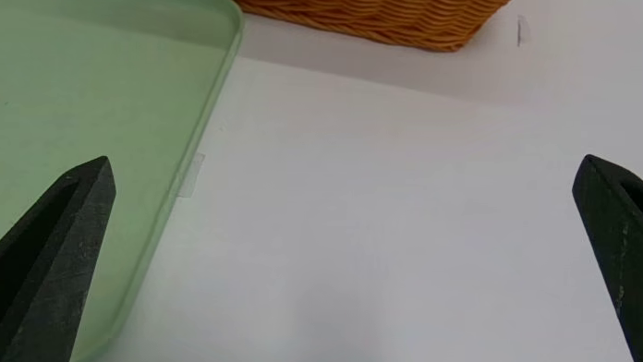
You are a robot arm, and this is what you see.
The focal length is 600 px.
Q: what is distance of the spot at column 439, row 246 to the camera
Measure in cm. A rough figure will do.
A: ~31 cm.
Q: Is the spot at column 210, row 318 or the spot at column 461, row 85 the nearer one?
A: The spot at column 210, row 318.
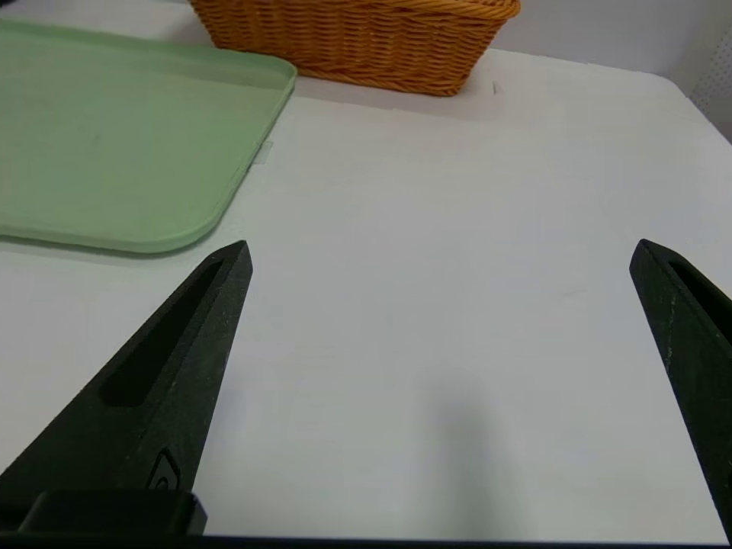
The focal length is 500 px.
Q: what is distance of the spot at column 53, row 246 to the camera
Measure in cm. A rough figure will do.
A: ~26 cm.
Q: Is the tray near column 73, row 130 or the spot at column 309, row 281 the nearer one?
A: The spot at column 309, row 281.
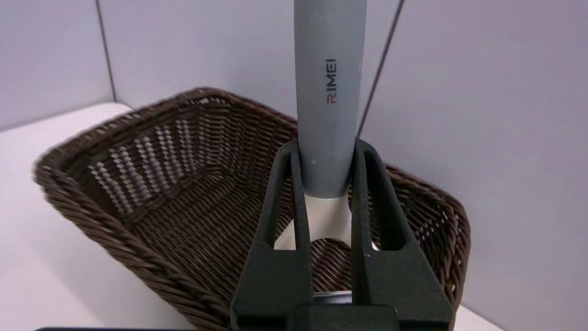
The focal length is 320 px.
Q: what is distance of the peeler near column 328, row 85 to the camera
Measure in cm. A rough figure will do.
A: ~11 cm.
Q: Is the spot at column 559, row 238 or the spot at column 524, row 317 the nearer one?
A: The spot at column 559, row 238.
